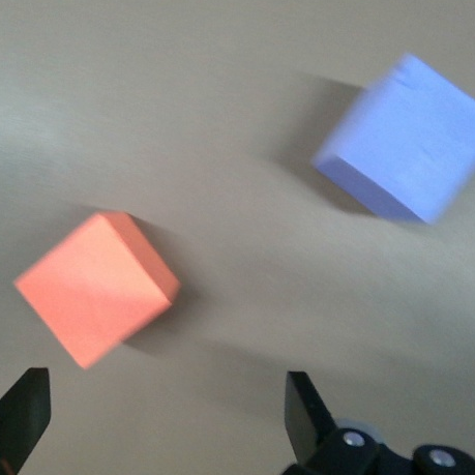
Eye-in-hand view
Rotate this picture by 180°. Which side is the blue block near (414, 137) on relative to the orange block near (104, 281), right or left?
left

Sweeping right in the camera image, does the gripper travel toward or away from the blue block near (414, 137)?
toward

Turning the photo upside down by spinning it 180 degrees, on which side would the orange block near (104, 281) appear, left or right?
right

